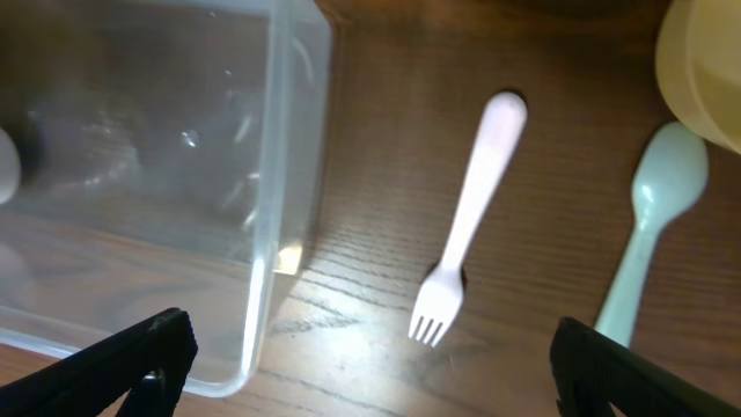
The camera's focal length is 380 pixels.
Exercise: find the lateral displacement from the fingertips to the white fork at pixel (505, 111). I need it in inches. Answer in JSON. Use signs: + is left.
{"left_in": -2.8}
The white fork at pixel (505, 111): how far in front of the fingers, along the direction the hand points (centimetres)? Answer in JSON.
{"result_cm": 13.0}
